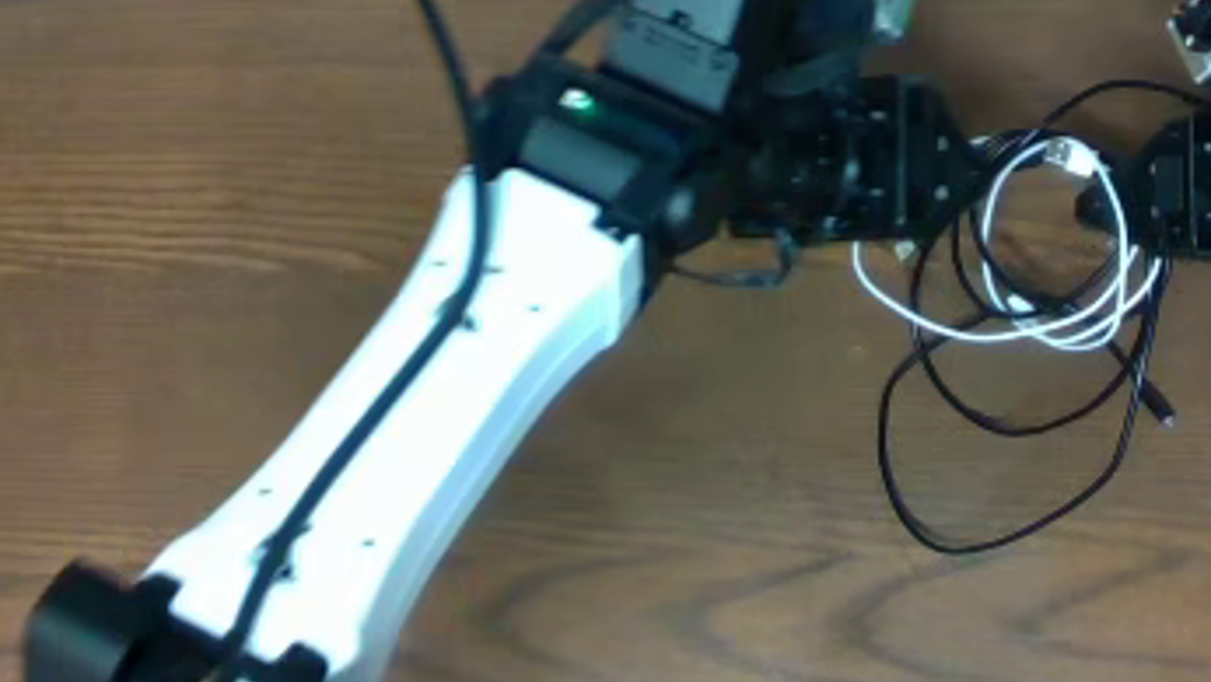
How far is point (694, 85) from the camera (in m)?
0.57
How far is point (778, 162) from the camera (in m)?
0.63
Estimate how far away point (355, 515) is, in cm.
45.3
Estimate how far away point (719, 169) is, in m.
0.55
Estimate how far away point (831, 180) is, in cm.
65.2
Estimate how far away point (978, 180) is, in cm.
72.5
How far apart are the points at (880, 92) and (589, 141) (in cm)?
17.3
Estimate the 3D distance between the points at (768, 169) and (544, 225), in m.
0.14
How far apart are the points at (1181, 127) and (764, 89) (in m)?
0.22
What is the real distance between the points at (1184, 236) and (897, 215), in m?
0.17
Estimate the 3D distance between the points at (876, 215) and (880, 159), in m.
0.02
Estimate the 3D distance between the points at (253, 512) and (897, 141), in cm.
31.3
